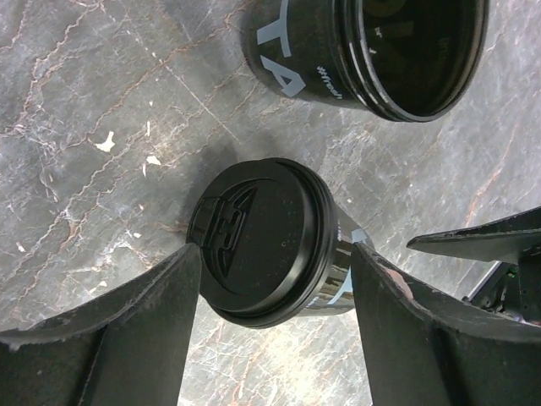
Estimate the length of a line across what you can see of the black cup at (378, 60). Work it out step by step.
True size ≈ 12.0 cm
Endpoints: (248, 60), (477, 60)
Size in pixels = 477 - 248 = 229 px
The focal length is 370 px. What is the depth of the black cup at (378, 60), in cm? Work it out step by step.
Depth = focal length × true size / size in pixels = 370 × 12.0 / 229 = 19.4 cm
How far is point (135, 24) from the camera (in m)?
0.181
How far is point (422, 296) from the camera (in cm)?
8.9
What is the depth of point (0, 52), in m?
0.154
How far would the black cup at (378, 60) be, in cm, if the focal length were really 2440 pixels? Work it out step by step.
Depth = focal length × true size / size in pixels = 2440 × 12.0 / 229 = 127.9 cm
